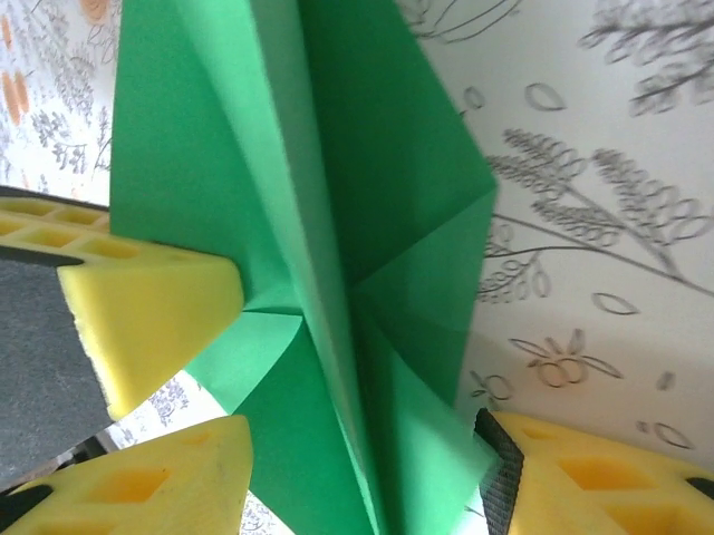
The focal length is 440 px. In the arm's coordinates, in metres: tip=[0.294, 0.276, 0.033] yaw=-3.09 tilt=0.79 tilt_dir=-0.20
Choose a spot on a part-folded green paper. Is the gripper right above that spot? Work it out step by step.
Part-folded green paper: at (377, 220)
Where the gripper would land: (387, 418)
Gap right in the image ≈ -0.011 m
Gap up in the image ≈ 0.043 m
Image right, in the arm's axes = (cos(yaw), sin(yaw)) = (cos(-3.09), sin(-3.09)) = (-0.999, -0.052)
Image up, in the arm's axes = (-sin(yaw), cos(yaw)) = (0.052, -0.999)
Move = gap right × image right + gap up × image up = -0.011 × (-0.999, -0.052) + 0.043 × (0.052, -0.999) = (0.013, -0.042) m
Target = tip + move = (0.294, 0.276) + (0.013, -0.042) = (0.307, 0.234) m
Length of the move = √(0.013² + (-0.042)²) = 0.044 m
Lined up (within 0.02 m)? 0.044 ≥ 0.02, so no
